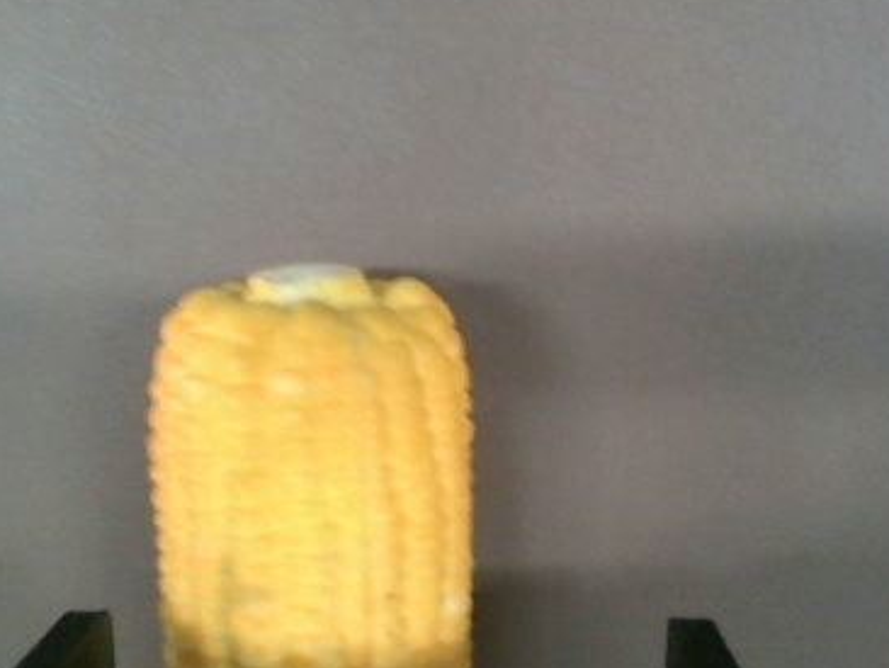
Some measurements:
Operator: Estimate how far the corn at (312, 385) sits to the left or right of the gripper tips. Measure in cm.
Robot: I'd say 1.1 cm to the left.
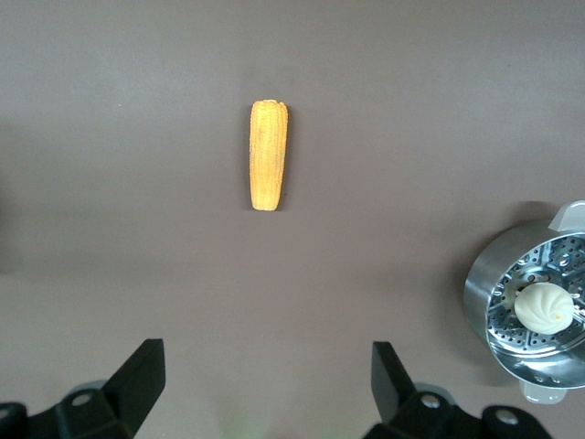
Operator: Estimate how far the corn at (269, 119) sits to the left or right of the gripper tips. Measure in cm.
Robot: I'd say 2.1 cm to the left.
